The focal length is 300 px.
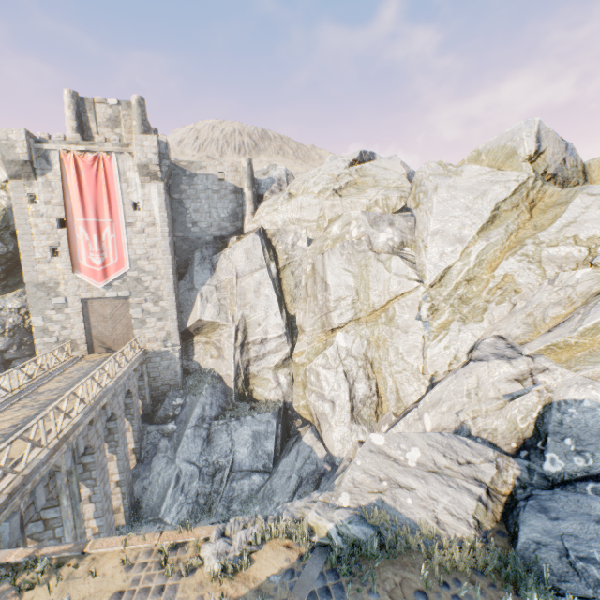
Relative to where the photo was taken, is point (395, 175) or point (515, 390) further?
point (395, 175)

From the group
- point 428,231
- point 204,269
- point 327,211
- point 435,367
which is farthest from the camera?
point 204,269

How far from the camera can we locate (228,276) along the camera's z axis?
77.4 ft

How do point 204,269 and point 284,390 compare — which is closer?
point 284,390

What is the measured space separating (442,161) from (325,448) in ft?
62.2

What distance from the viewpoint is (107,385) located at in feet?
48.4

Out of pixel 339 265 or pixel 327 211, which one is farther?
pixel 327 211

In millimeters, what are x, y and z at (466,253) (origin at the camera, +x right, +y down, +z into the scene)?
(8034, -2241, 14484)

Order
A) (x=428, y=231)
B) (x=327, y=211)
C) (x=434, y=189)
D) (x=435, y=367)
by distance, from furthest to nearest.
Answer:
(x=327, y=211) → (x=434, y=189) → (x=428, y=231) → (x=435, y=367)

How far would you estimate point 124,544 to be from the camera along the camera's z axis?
6113mm

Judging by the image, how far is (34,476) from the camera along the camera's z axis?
8.65 m

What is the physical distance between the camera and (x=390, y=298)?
1605 cm

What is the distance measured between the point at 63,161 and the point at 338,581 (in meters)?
25.5

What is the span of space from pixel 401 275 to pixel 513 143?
9293 millimetres

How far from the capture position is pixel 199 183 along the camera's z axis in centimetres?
2453

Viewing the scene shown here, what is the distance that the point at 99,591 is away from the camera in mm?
5348

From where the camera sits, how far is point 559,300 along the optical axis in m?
11.0

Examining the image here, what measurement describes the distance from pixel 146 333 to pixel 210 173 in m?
13.6

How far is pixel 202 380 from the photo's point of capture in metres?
21.4

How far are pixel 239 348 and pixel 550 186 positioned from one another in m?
20.1

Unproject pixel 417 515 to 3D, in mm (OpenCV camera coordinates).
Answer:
(2465, 4508, 6285)

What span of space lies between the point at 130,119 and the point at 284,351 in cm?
2288

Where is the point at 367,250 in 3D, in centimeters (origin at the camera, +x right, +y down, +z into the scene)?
(407, -295, 1797)
